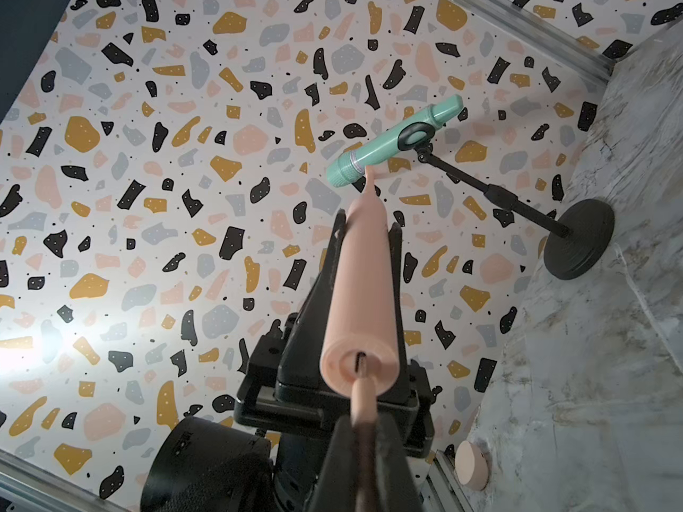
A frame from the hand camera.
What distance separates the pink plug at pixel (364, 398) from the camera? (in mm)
97 mm
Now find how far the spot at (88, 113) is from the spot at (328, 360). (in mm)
750 mm
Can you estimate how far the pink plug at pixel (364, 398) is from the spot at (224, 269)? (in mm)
587 mm
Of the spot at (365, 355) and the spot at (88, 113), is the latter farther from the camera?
Yes
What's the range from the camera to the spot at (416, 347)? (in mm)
639 mm
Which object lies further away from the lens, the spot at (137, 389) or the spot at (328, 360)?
The spot at (137, 389)
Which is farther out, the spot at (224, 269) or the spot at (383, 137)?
The spot at (224, 269)
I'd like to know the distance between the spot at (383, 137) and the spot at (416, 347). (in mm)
351 mm
